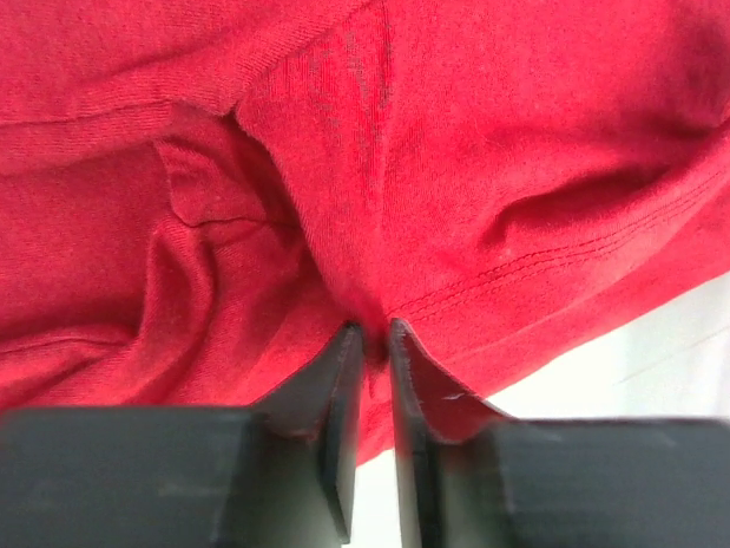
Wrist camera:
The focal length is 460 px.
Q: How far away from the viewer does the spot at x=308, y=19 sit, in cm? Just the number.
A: 10.7
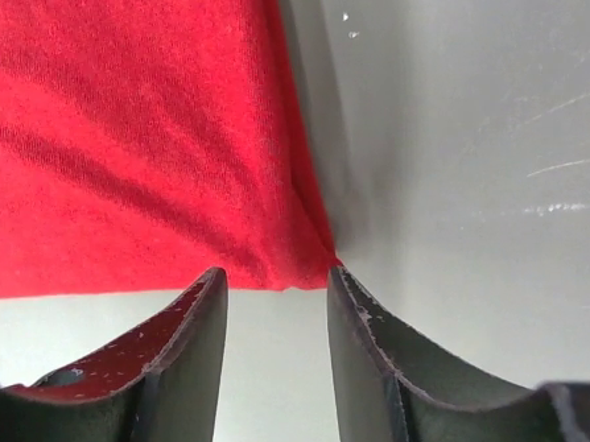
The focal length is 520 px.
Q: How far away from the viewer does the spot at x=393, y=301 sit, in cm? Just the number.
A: 17.7
